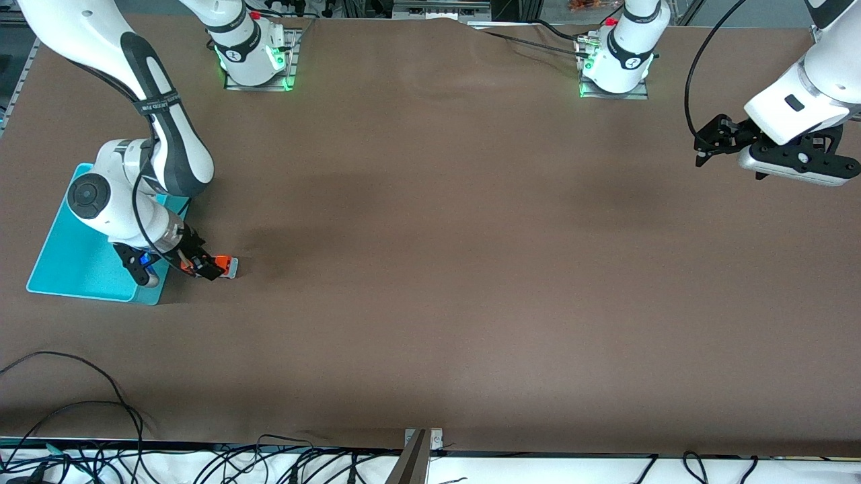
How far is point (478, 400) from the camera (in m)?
0.98
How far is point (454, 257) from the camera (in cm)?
109.2
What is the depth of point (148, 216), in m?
0.74
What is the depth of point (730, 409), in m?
0.98
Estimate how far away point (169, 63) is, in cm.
128.6
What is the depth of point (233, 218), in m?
1.13
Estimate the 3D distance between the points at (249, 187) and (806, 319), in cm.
141.7
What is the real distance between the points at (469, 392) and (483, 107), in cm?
76.0
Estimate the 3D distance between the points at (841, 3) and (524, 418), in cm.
85.3
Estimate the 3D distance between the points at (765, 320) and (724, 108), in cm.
59.4
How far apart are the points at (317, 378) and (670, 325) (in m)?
0.83
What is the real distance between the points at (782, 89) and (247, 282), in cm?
105.8
